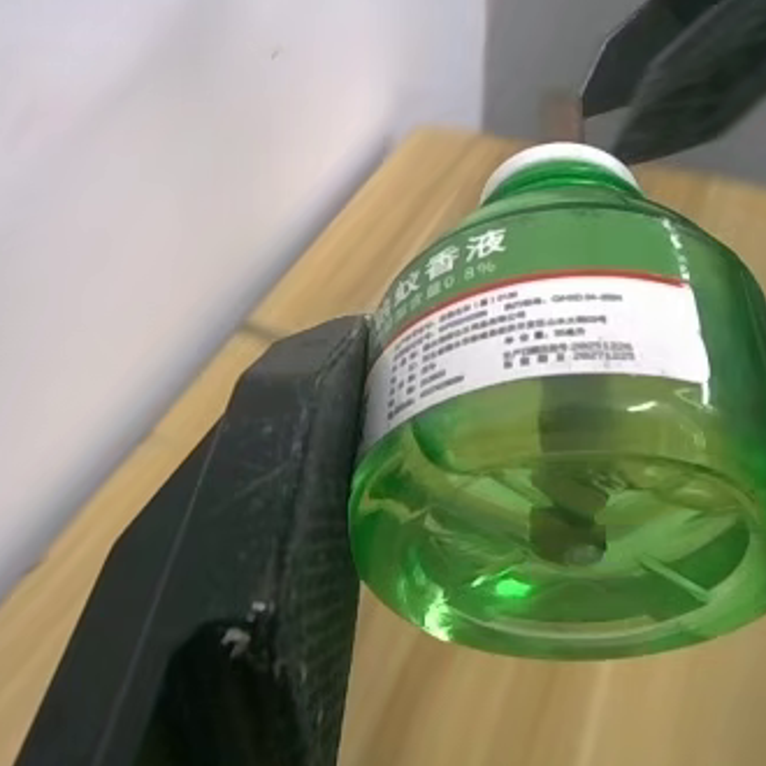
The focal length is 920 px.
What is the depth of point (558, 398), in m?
0.071
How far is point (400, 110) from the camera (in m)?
0.615
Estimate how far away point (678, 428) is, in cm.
7.0
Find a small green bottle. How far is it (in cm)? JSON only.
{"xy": [583, 486], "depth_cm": 7.4}
